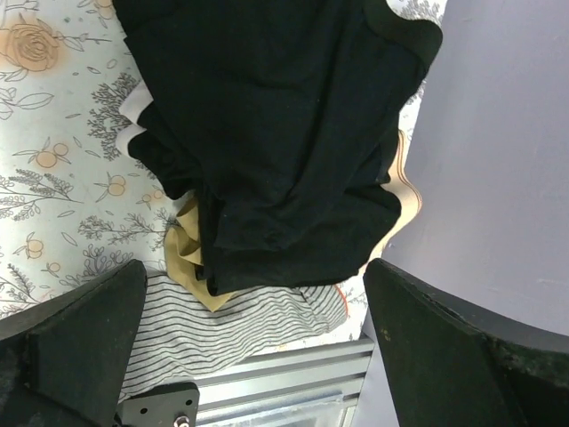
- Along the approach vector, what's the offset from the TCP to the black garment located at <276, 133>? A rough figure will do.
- Around 12cm
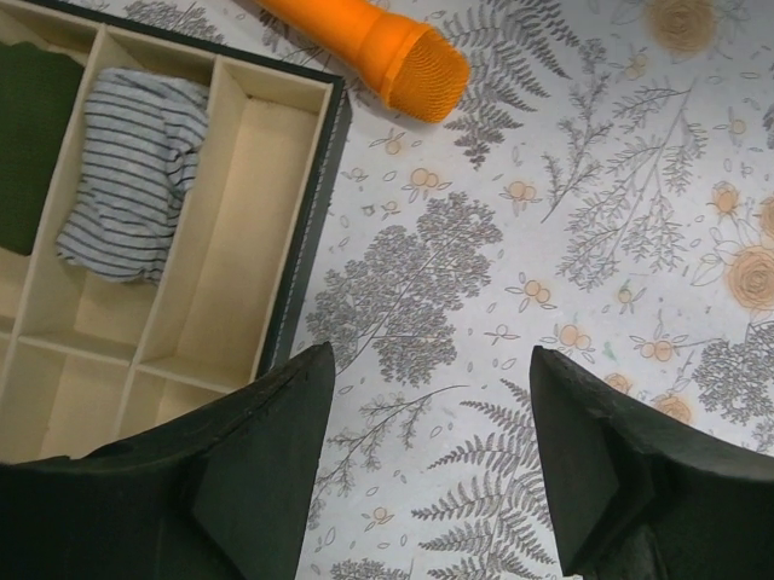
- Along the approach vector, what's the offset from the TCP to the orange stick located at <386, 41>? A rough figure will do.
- Around 19cm
